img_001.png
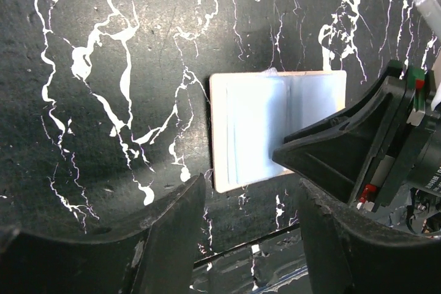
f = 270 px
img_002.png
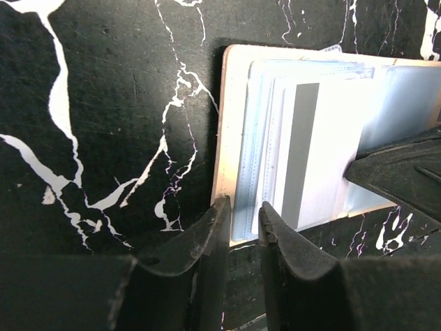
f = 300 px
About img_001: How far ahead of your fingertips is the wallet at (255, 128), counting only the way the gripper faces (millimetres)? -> Around 89 millimeters.
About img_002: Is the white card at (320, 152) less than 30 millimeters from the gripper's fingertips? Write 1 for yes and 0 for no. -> 0
